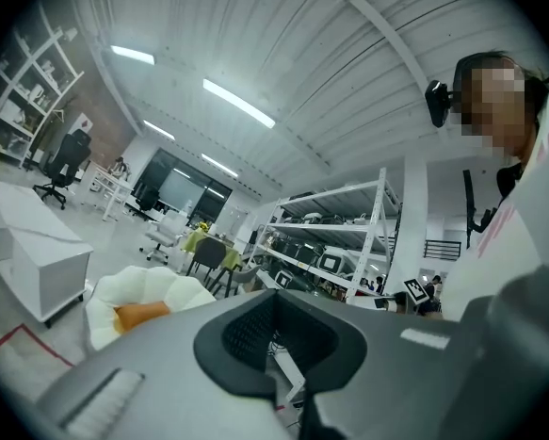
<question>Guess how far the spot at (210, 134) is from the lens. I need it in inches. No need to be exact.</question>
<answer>119 inches</answer>
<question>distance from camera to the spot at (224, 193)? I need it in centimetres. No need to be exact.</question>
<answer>483 centimetres</answer>
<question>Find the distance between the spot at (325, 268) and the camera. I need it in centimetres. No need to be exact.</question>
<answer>118 centimetres</answer>
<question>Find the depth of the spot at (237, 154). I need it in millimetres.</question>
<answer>3456 millimetres</answer>
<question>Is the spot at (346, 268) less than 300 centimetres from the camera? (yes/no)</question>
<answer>Yes</answer>
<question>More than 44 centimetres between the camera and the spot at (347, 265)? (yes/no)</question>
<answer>Yes</answer>
